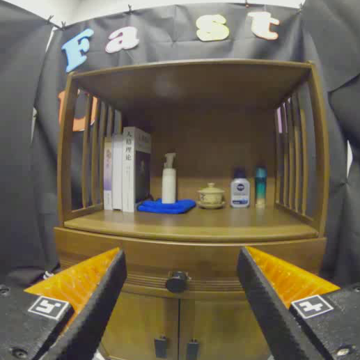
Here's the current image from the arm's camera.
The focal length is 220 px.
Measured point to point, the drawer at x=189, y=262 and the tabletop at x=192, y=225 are 11 cm apart.
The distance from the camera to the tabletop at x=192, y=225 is 47 cm.
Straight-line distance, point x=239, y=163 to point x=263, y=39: 86 cm.
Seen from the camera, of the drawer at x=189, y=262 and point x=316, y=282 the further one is the drawer at x=189, y=262.
